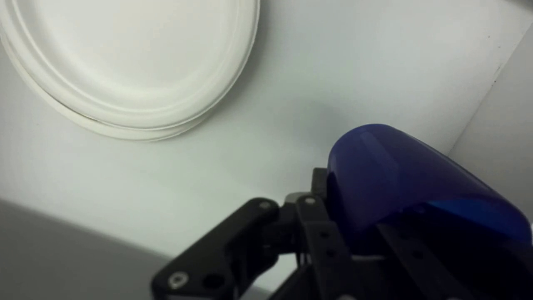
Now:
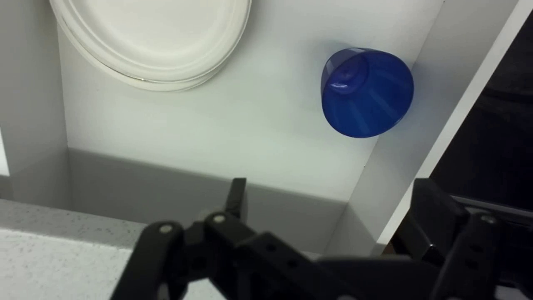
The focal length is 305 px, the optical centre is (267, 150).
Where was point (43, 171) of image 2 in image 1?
out of view
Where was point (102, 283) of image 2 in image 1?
out of view
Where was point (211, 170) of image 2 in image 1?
[166, 248]
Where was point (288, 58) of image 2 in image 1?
[289, 122]
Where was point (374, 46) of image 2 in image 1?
[398, 124]
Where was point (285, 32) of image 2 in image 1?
[290, 90]
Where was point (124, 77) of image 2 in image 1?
[70, 112]
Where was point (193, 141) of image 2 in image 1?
[149, 207]
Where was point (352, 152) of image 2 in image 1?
hidden
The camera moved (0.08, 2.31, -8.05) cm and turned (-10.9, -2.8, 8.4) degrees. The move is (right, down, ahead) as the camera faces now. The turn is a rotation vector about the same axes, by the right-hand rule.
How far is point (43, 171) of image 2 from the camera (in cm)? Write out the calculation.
In image 1: out of view, so can't triangulate
Depth ≈ 33.9 cm
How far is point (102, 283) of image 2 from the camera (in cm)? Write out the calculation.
In image 1: out of view, so can't triangulate
Depth ≈ 25.5 cm
